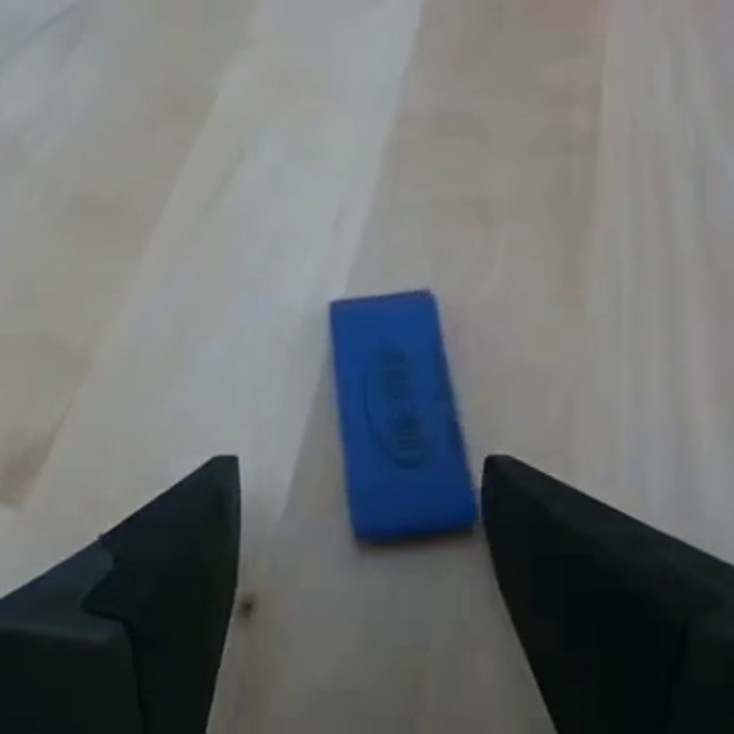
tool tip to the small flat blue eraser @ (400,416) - 14 millimeters
